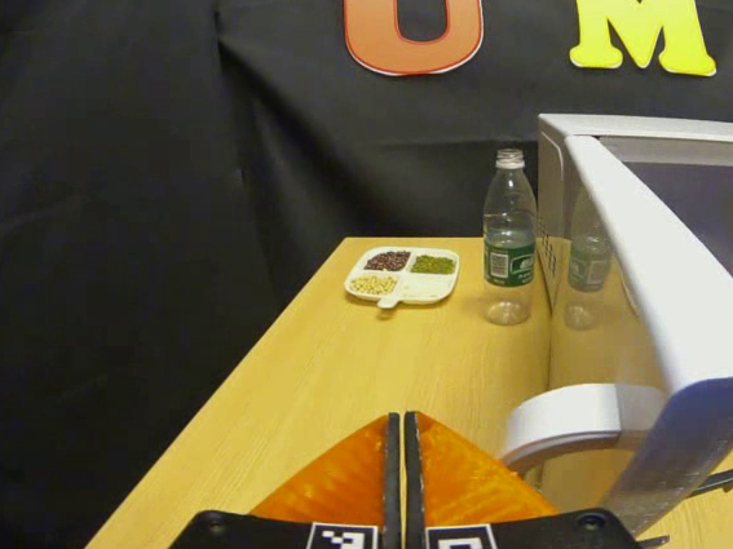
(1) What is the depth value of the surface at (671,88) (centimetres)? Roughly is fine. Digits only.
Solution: 56
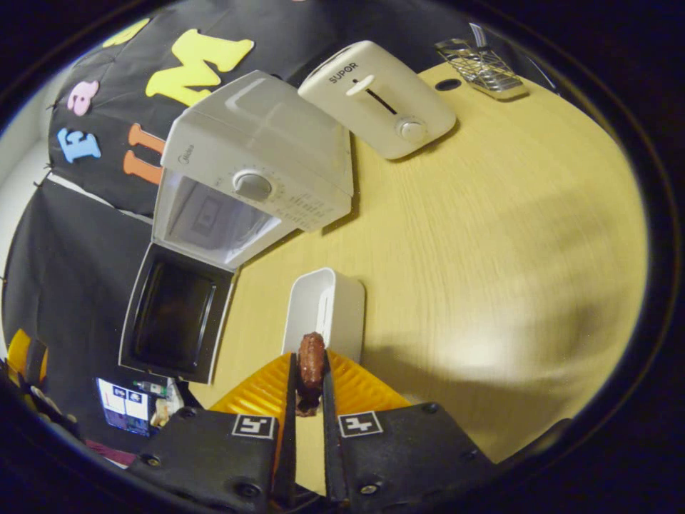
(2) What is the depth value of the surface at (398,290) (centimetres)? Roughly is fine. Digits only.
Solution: 20
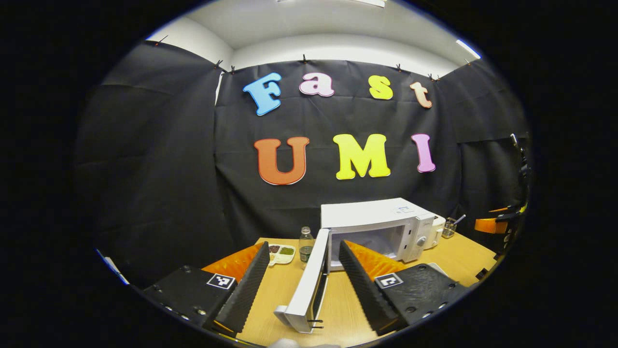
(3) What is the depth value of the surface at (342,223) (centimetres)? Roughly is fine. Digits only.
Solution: 42
